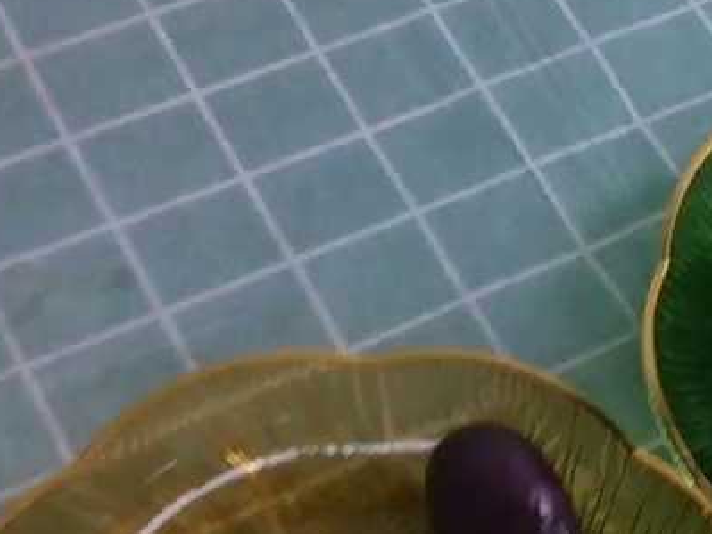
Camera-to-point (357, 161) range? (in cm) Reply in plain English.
Its depth is about 59.0 cm.
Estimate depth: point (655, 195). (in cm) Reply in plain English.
I'd estimate 58.1 cm.
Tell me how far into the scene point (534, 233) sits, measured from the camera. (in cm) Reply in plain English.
That's 57.4 cm.
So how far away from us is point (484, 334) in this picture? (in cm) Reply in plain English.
I'd estimate 55.3 cm.
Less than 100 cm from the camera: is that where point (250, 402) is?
yes
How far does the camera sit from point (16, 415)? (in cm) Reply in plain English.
About 54.9 cm.
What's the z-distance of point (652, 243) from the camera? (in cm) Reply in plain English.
Point (652, 243) sits about 57.1 cm away.
